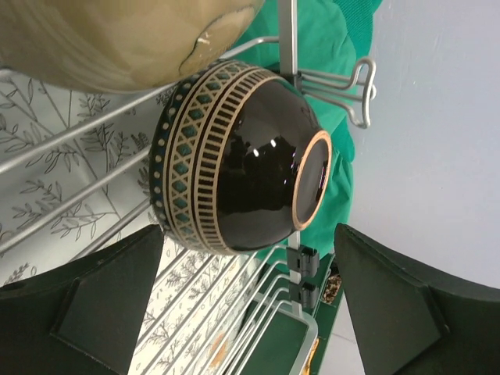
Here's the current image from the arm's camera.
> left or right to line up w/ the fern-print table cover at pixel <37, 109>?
Left
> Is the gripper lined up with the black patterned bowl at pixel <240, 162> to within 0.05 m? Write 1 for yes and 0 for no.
1
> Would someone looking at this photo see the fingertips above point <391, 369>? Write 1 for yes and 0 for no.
1
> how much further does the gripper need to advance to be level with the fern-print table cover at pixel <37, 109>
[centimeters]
3.2 cm
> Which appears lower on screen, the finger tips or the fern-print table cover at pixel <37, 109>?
The finger tips
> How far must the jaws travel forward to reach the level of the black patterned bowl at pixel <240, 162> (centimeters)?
1.0 cm
